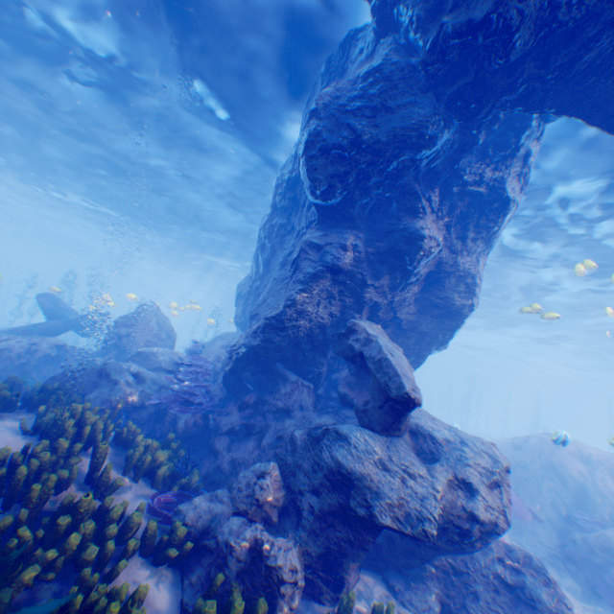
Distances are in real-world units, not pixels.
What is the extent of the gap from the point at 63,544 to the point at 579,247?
2115cm

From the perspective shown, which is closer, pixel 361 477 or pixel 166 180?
pixel 361 477

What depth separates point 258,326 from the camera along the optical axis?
312 inches

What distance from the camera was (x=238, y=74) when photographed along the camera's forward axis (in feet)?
33.6

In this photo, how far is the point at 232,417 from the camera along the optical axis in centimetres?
801

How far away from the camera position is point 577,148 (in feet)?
32.7

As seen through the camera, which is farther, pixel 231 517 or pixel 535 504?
pixel 535 504

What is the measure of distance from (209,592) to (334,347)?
4.86m

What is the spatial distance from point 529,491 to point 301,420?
12186 millimetres

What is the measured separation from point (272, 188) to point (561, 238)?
14.1 metres

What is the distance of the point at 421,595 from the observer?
5.80 meters

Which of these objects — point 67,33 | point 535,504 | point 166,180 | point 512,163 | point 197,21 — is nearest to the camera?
point 512,163

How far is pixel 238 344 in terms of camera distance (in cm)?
827

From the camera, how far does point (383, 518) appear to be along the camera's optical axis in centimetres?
480

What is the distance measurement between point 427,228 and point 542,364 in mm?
57249

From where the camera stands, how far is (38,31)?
34.1 feet

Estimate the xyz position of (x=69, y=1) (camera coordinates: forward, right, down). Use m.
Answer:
(9.13, -7.06, -9.09)

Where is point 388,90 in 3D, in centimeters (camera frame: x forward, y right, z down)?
(652, 172, -459)

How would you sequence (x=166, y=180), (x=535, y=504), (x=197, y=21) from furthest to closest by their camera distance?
1. (x=166, y=180)
2. (x=535, y=504)
3. (x=197, y=21)

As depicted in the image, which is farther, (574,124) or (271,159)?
(271,159)

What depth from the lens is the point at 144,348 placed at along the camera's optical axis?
38.7ft

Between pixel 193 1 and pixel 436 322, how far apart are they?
37.8ft

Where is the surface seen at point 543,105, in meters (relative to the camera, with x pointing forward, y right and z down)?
(5.99, 4.61, -3.94)
